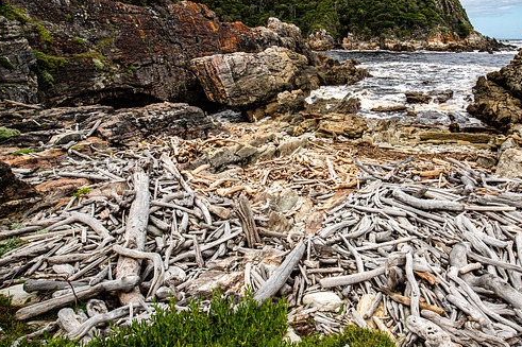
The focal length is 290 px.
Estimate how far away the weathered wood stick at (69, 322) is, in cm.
320.8
